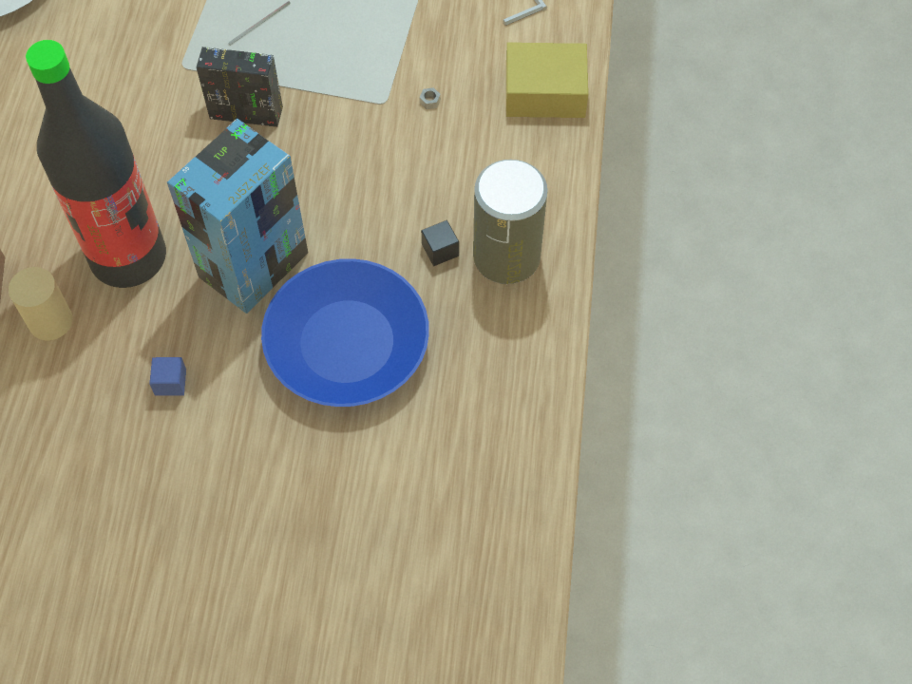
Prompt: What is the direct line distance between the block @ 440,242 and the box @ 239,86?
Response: ~0.8 feet

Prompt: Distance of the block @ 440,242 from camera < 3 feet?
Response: No

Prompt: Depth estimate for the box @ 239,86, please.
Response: ~4.4 feet

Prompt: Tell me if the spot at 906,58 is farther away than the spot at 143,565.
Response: Yes

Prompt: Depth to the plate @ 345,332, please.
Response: ~4.2 feet

